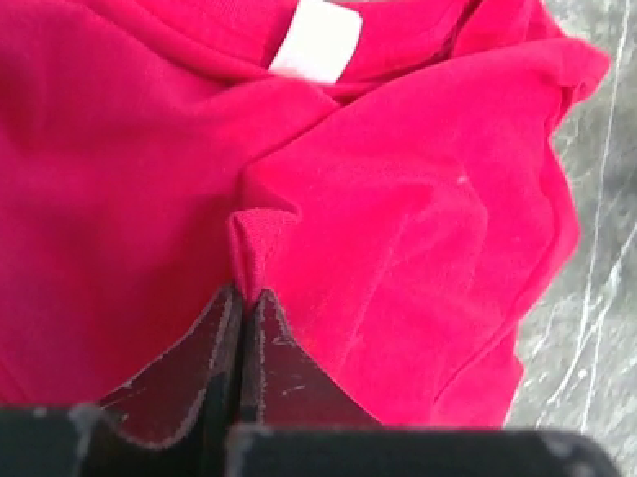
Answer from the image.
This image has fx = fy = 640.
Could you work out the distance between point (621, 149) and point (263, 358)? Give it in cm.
From point (621, 149) to point (263, 358) it is 30.5 cm.
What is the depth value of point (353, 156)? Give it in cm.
The range from the camera to point (353, 156) is 19.0 cm.
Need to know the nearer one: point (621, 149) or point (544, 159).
Between point (621, 149) and point (544, 159), the lens is nearest to point (544, 159).
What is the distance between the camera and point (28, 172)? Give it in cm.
Along the camera's viewing axis, point (28, 172) is 13.8 cm out.
